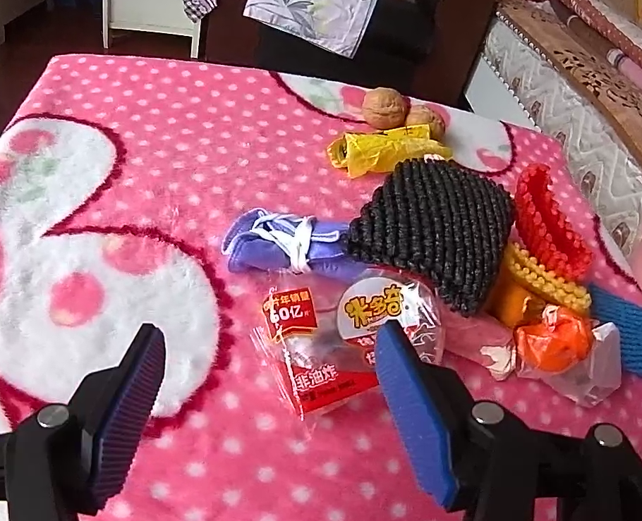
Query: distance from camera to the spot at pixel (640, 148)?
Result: 61.4 cm.
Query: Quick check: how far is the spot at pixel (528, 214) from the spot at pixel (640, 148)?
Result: 65.9 cm.
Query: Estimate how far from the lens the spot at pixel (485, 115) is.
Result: 128.2 cm.
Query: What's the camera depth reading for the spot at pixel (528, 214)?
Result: 20.0 cm.
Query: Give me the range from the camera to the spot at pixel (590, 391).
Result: 20.0 cm.
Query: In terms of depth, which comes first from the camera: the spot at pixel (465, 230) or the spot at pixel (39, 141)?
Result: The spot at pixel (465, 230).
